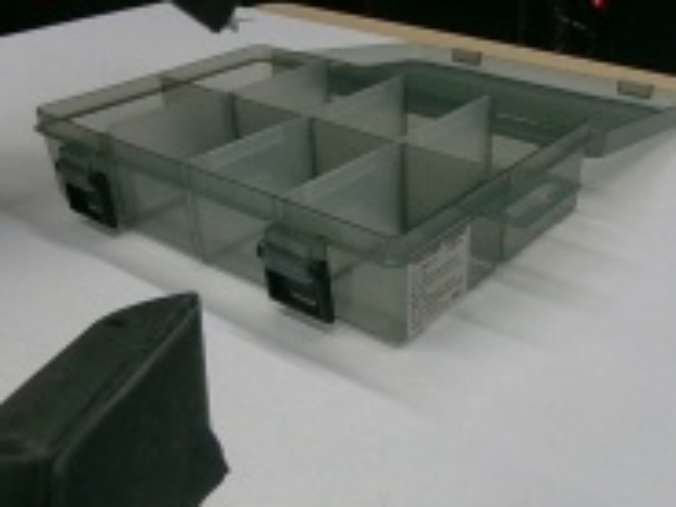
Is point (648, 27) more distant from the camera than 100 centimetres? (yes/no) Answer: yes
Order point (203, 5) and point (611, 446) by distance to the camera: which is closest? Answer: point (611, 446)
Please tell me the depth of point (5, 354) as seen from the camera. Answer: ~27.3 centimetres
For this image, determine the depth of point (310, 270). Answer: ~25.5 centimetres
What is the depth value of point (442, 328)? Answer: ~26.6 centimetres
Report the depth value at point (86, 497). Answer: ~7.1 centimetres
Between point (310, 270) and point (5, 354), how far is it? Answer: ~10.3 centimetres
